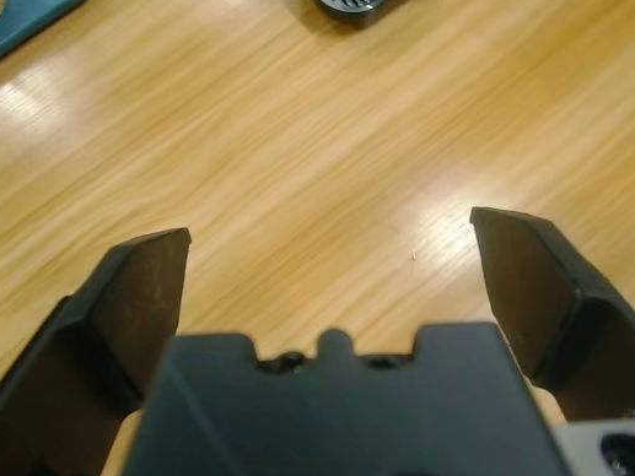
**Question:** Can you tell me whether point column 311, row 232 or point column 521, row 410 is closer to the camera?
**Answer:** point column 521, row 410

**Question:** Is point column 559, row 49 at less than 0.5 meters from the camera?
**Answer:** yep

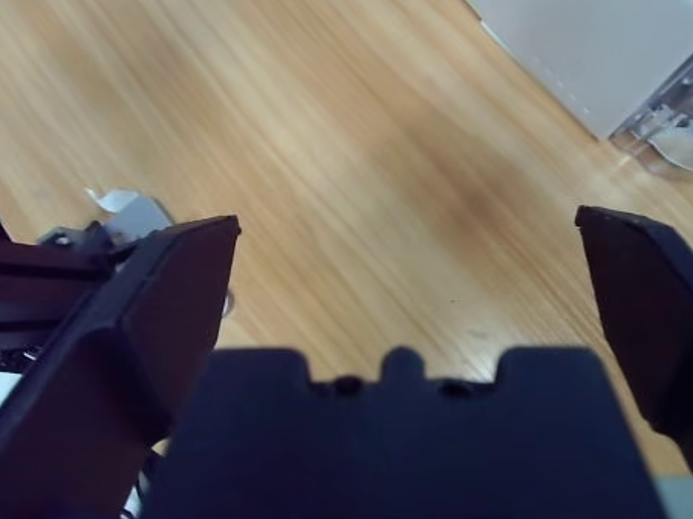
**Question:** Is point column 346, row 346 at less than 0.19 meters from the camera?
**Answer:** nope

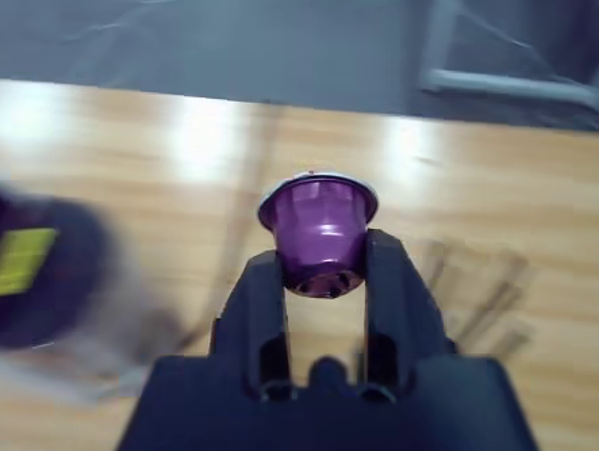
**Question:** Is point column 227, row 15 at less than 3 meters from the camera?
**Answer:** yep

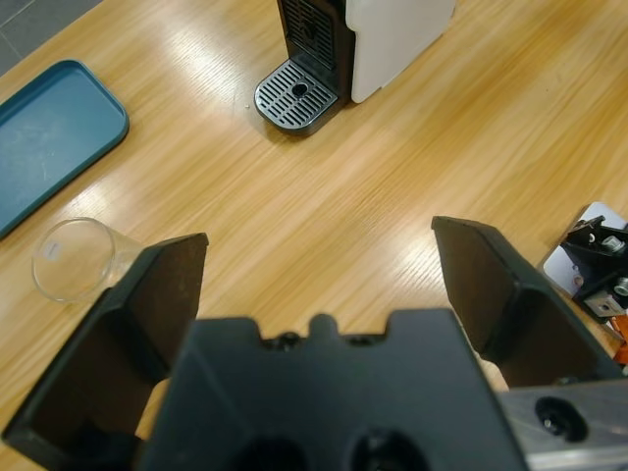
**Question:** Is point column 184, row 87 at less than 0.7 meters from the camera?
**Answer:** yep

